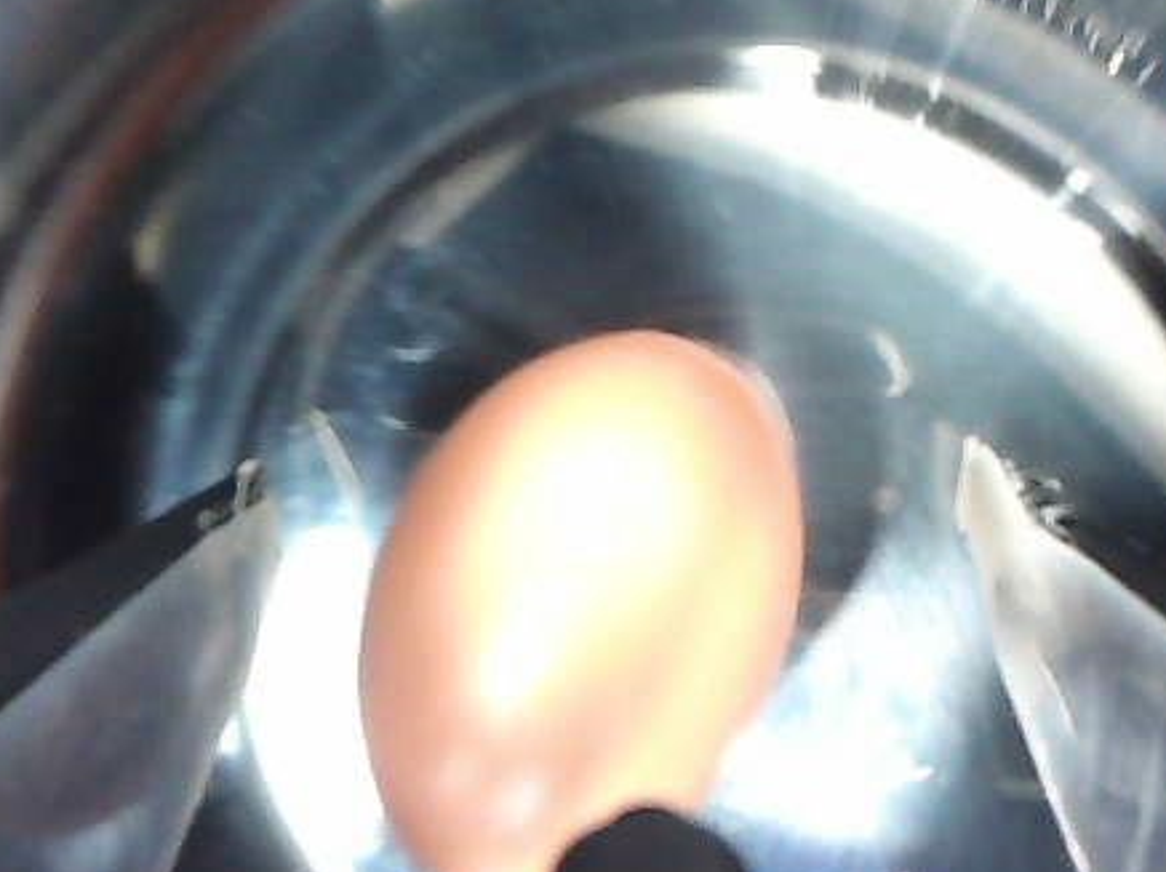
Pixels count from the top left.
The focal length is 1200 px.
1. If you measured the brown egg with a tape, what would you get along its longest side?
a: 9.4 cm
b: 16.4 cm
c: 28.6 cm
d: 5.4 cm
d
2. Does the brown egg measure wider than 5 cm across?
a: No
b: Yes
a
